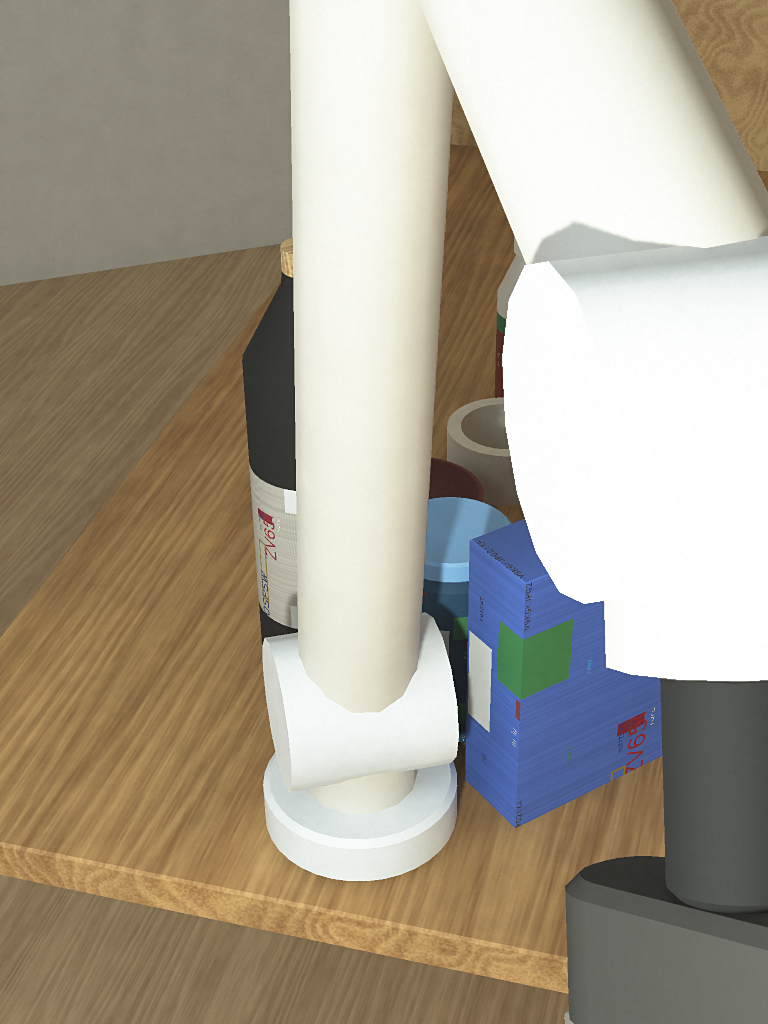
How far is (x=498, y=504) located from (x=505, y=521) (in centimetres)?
28.9

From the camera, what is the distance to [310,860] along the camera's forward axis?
96.9cm

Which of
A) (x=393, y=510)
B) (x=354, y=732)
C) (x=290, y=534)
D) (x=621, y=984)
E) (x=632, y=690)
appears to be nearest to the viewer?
(x=621, y=984)

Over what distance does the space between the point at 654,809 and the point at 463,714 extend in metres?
0.137

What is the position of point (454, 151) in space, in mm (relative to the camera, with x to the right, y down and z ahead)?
(89, -455, 2018)

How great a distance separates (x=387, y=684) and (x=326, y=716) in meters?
0.041

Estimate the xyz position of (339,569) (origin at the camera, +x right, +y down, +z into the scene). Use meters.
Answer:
(-0.024, 0.031, 0.848)

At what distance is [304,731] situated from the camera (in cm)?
91.7

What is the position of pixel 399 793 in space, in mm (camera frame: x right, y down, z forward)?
(9, 172, 976)

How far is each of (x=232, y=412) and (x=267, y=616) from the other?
0.371 m

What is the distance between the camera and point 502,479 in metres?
1.310

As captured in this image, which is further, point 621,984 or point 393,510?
point 393,510

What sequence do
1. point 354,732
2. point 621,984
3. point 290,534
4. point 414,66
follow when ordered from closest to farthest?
point 621,984
point 414,66
point 354,732
point 290,534

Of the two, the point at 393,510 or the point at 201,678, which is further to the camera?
the point at 201,678

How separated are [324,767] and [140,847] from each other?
0.490 ft

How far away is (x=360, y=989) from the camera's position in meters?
1.960

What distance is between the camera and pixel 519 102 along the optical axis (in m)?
0.460

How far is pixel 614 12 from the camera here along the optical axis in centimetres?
45.8

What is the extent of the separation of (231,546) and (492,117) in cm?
83.5

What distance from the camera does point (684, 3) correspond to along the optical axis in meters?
1.868

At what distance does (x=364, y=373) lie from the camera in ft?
2.482

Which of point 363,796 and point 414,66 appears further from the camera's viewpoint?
point 363,796

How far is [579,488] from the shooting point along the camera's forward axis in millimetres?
417
